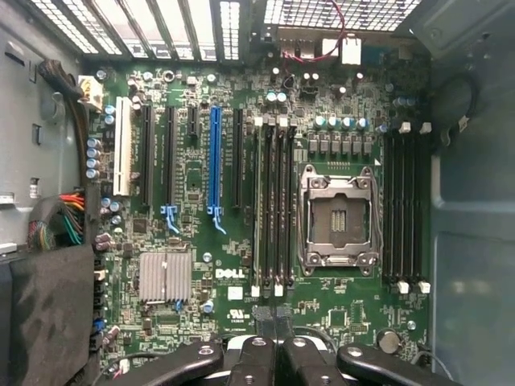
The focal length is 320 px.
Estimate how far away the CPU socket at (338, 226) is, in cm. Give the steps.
Physical size ≈ 8.5 cm
Edges: (338, 175), (338, 266)
Apparent size = 266 − 175 = 91 px
Depth = focal length × physical size ÷ apparent size = 320 × 8.5 ÷ 91 = 29.9 cm
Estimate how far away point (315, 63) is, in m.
0.294
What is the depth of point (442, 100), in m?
0.290
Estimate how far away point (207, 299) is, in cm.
29.0
